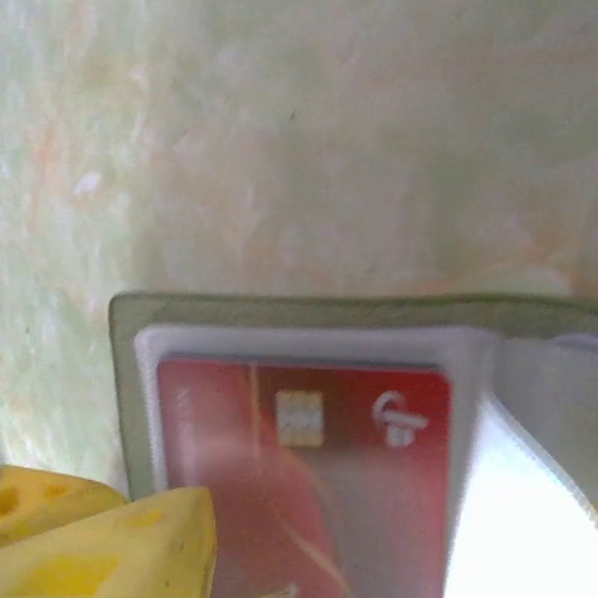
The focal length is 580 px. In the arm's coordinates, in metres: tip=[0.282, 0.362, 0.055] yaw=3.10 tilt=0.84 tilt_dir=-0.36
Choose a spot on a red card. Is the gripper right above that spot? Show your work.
Red card: at (320, 461)
Spot straight below the gripper: (428, 466)
Error right in the image: about -0.018 m
Error up in the image: about -0.001 m
Image right, in the arm's axes = (cos(yaw), sin(yaw)) = (cos(3.10), sin(3.10)) = (-0.999, 0.042)
Image up, in the arm's axes = (-sin(yaw), cos(yaw)) = (-0.042, -0.999)
Move = error right * image right + error up * image up = -0.018 * (-0.999, 0.042) + (-0.001) * (-0.042, -0.999) = (0.018, 0.000) m
New position = tip + move = (0.282, 0.362) + (0.018, 0.000) = (0.300, 0.362) m
Length of the move = sqrt(0.018^2 + 0.000^2) = 0.018 m
Lined up (within 0.02 m)? 0.018 < 0.02, so yes
